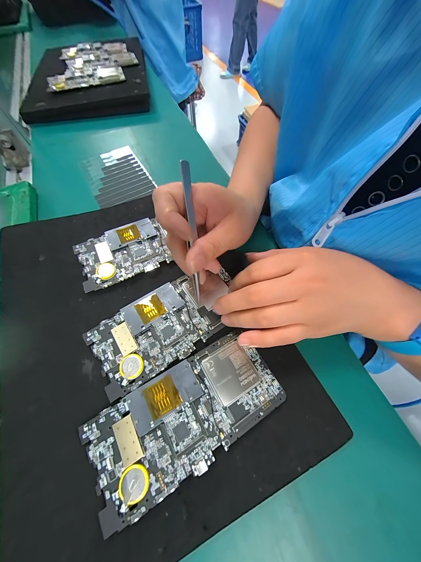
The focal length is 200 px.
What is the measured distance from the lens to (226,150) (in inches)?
58.06

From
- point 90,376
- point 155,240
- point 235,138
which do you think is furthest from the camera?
point 235,138

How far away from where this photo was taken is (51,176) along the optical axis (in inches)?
14.00

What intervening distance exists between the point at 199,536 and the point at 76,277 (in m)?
0.244

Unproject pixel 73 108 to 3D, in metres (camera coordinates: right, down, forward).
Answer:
(-0.266, -0.334, 0.381)

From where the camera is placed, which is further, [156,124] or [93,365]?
[156,124]

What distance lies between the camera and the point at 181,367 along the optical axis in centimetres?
17.6

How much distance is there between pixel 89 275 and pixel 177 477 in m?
0.200

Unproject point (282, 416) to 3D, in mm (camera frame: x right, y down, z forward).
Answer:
(62, 116, 168)

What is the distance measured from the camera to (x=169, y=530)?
13.5cm

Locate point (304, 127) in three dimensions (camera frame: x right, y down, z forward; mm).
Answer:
(96, -157, 201)

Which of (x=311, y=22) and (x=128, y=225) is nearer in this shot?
(x=311, y=22)

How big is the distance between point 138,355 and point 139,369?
1.2cm

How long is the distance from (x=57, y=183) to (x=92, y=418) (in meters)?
0.392

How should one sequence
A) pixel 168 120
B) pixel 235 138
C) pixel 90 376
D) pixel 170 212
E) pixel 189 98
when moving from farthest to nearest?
pixel 235 138, pixel 189 98, pixel 168 120, pixel 90 376, pixel 170 212

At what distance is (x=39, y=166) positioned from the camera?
35.5 centimetres

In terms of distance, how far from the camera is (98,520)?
0.131 m

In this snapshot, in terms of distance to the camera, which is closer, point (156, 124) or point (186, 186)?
point (186, 186)

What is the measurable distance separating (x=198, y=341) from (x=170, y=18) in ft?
3.640

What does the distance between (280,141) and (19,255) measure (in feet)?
1.072

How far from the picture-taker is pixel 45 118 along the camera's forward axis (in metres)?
0.381

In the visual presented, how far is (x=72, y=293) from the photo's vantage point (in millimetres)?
213

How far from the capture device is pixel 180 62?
83.6cm
